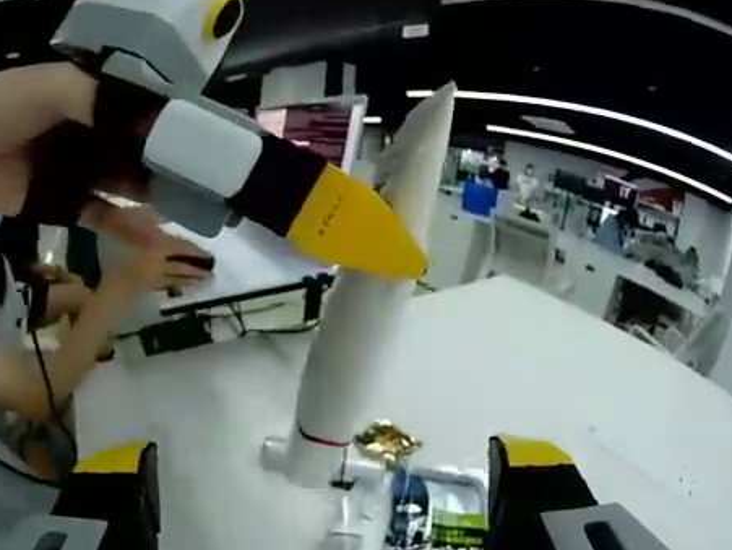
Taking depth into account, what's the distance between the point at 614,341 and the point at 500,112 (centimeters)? 549.1 centimeters
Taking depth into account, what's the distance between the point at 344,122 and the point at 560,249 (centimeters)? 212.4 centimeters
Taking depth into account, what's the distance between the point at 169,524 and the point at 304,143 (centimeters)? 54.8 centimeters
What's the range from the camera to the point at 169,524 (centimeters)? 20.5 centimeters
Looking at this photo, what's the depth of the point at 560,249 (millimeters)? 2086 millimeters
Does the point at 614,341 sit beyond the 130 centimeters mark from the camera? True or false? false
